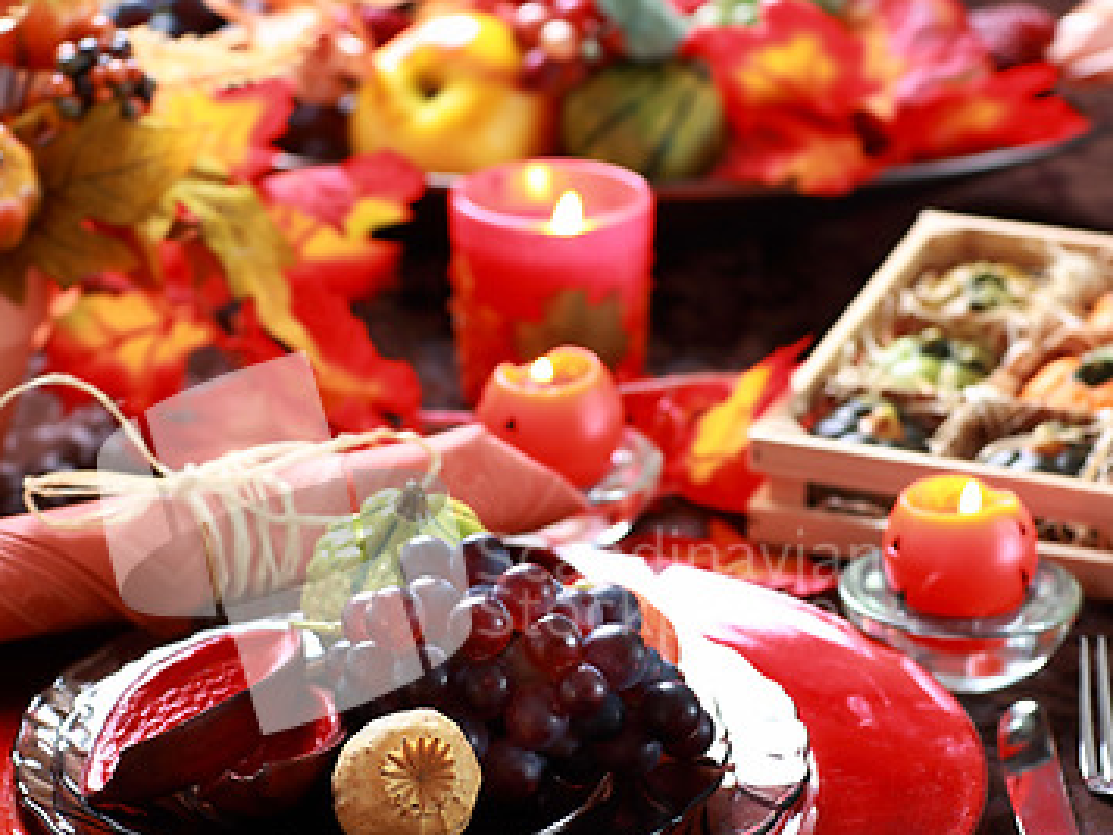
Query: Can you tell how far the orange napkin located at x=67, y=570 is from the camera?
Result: 980 millimeters
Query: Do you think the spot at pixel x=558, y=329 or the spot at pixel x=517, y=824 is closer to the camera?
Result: the spot at pixel x=517, y=824
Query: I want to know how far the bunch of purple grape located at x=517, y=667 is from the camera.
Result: 868 millimeters
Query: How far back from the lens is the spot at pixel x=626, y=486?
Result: 1105 millimeters
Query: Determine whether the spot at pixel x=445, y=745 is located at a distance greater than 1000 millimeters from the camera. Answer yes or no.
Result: no
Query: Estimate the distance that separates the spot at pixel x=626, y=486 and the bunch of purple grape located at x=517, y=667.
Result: 247 millimeters
